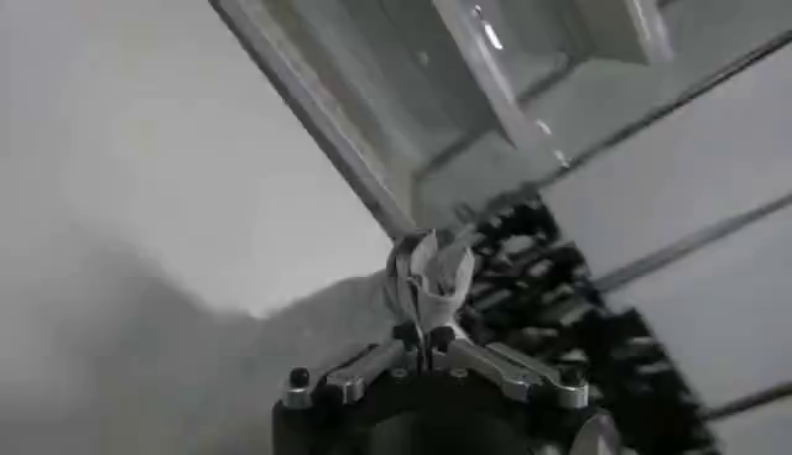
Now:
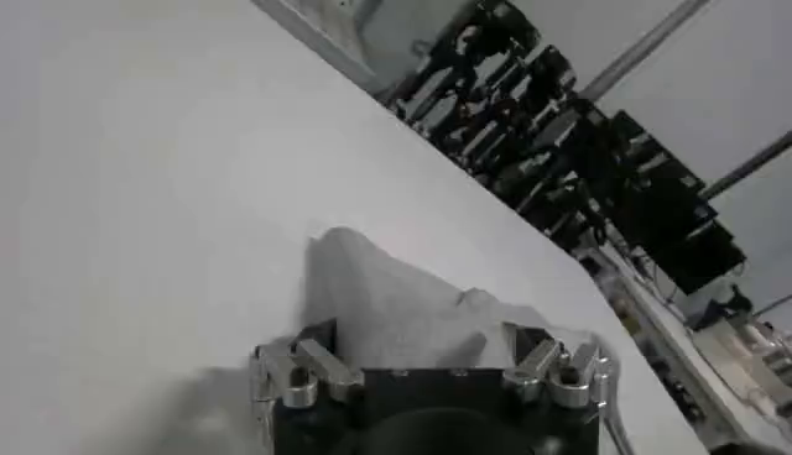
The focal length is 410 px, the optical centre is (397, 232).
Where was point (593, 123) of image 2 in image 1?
[601, 316]
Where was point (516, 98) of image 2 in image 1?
[536, 273]
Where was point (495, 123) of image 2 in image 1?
[509, 291]
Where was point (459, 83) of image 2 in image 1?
[486, 251]
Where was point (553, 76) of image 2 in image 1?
[569, 268]
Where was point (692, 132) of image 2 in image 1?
[700, 348]
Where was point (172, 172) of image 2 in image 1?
[262, 311]
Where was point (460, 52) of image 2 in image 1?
[495, 225]
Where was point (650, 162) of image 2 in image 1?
[651, 366]
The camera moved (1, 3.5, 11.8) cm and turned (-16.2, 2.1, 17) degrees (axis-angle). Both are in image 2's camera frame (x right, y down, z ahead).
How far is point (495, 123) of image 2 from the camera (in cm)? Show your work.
Same point in image 1: (509, 291)
Lens distortion: small
Corrected for the turn = (509, 291) rotated by (16.2, -2.1, -17) degrees = (489, 143)
Parallax in y = 143 - 123 = 20 px
Pixels from centre = 143 - 232 = -89 px
Depth = (focal length * move down - pixels from centre * move ahead) / parallax = (410 * 3.5 - (-89) * 11.8) / 20 = (1435 - (-1050.2)) / 20 = 2485.2 / 20 = 124.3 cm
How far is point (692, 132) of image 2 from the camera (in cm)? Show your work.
Same point in image 1: (700, 348)
Lens distortion: small
Corrected for the turn = (700, 348) rotated by (16.2, -2.1, -17) degrees = (678, 142)
Parallax in x = 678 - 692 = -14 px
Pixels from centre = 678 - 397 = 281 px
Depth = (focal length * move right - pixels from centre * move ahead) / parallax = (410 * 1 - 281 * 11.8) / (-14) = (410 - 3315.8) / (-14) = -2905.8 / (-14) = 207.6 cm
